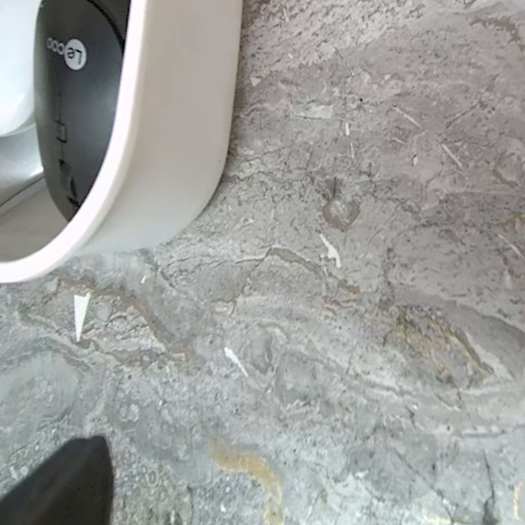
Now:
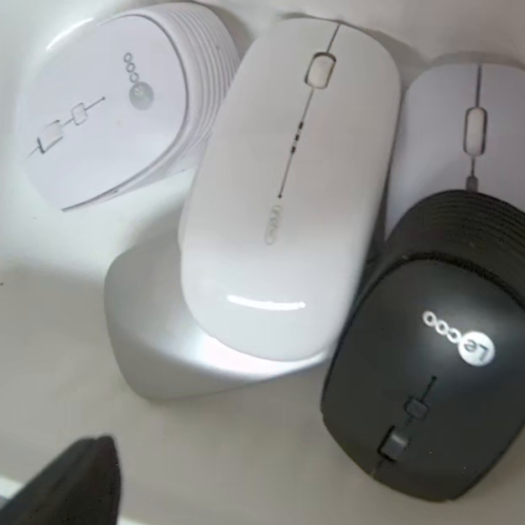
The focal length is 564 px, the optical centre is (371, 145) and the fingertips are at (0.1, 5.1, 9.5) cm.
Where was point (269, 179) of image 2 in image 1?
out of view
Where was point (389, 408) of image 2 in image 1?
[52, 142]
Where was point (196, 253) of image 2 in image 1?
out of view
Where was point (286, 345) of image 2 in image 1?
[1, 117]
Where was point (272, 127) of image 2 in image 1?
out of view
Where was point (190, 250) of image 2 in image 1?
out of view
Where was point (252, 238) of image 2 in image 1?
out of view
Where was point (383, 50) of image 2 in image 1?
out of view
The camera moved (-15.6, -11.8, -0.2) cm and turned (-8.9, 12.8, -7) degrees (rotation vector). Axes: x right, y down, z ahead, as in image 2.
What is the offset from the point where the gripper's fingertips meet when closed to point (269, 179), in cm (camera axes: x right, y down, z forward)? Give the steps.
Match in image 1: out of view, so can't triangulate
Depth ≈ 17.3 cm
Right of the camera = (x − centre x) × depth ÷ focal length = (269 − 371) × 17.3 ÷ 564 = -3.1 cm
Down from the camera = (y − centre y) × depth ÷ focal length = (179 − 145) × 17.3 ÷ 564 = 1.0 cm
Offset = (right, down, depth) − fingertips = (-3.1, 1.0, 17.3) − (0.1, 5.1, 9.5) = (-3.2, -4.1, 7.8) cm
Would closing now pinch that exact spot? no
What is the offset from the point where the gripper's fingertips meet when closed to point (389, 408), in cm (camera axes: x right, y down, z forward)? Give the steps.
Match in image 1: (52, 142)
Lens distortion: small
Without the rotation = (52, 142) rotated by (8.9, -12.8, 7) degrees = (-142, -11)
Shift in x = -142 − 389 = -531 px
Pixels from centre = -142 − 371 = -513 px
Depth = (focal length × move right − pixels from centre × move ahead) ÷ shift = (564 × (-15.6) − (-513) × (-0.2)) ÷ (-531) = (-8798.4 − 102.6) ÷ (-531) = -8901 ÷ (-531) = 16.8 cm
Right of the camera ≈ 0.5 cm
Down from the camera ≈ 7.3 cm
Offset = (right, down, depth) − fingertips = (0.5, 7.3, 16.8) − (0.1, 5.1, 9.5) = (0.4, 2.2, 7.3) cm
Would closing now pinch that exact spot? no
